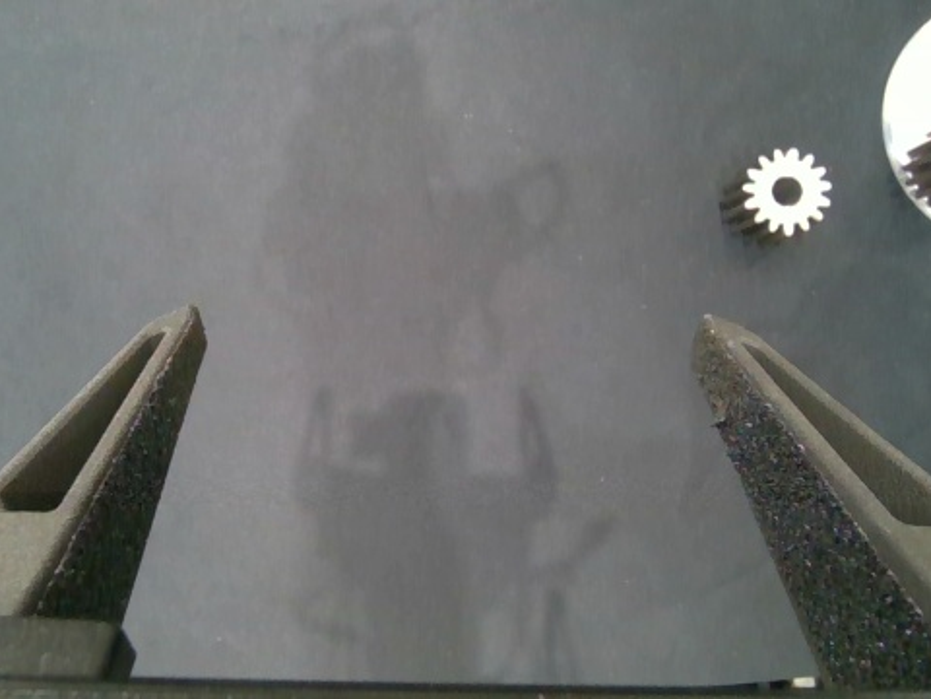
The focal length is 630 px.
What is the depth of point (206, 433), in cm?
33.7
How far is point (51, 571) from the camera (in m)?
0.07
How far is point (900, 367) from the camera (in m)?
0.33
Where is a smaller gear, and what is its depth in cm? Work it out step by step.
Pixel: (776, 200)
Edges: (749, 169), (808, 228)
Span in pixels = √((808 − 749)² + (228 − 169)²) = 83 px
Real span ≈ 4.1 cm
Distance from the camera = focal length × real span ÷ span in pixels = 630 × 4.1 ÷ 83 = 31.1 cm
